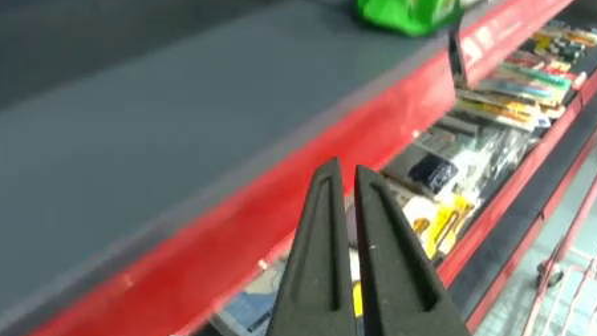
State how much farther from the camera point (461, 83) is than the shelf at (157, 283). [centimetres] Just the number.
15.7
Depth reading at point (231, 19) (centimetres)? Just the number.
36.3
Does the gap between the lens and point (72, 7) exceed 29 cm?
yes
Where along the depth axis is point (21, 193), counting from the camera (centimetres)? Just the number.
21.1
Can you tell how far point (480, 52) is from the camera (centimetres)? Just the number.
33.4
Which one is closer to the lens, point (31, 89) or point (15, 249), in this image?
point (15, 249)
